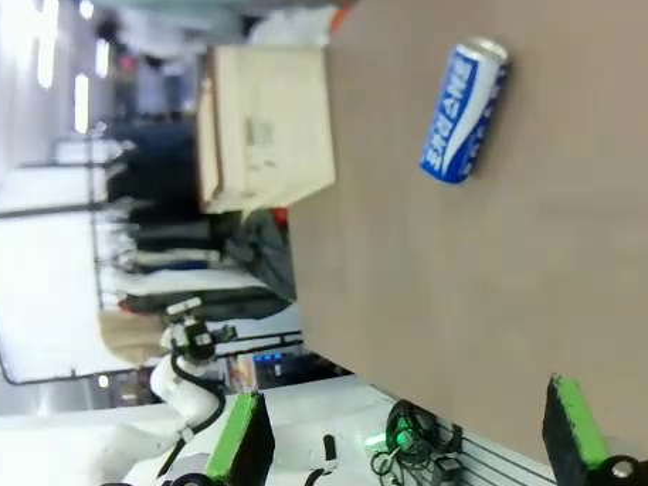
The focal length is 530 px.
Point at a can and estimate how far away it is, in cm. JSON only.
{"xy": [475, 77], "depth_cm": 43.9}
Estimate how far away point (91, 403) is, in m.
1.864
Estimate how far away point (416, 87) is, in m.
0.622
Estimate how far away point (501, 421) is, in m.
0.516
